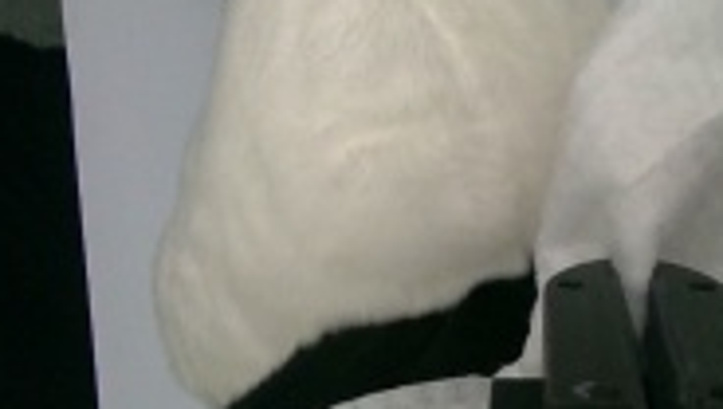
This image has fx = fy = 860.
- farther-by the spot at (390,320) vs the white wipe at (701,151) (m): 0.045
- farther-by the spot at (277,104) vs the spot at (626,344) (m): 0.088
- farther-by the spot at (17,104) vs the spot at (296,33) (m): 0.241
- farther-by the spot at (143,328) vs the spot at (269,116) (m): 0.094
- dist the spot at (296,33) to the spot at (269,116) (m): 0.017
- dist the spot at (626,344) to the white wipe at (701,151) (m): 0.047
